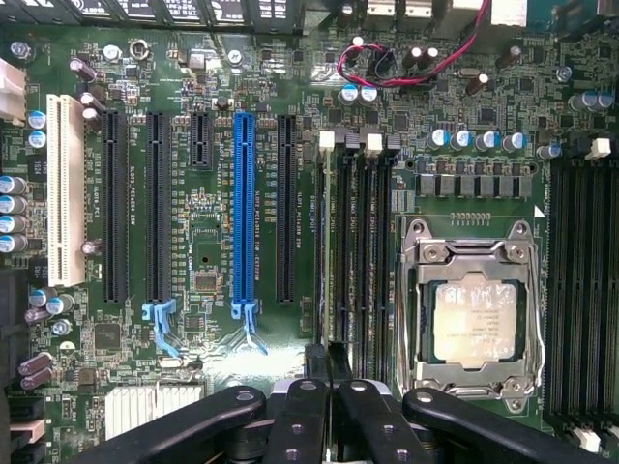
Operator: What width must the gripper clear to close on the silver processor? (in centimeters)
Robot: about 4.4 centimeters
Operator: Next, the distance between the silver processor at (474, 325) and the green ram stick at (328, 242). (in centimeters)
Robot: about 8.6 centimeters
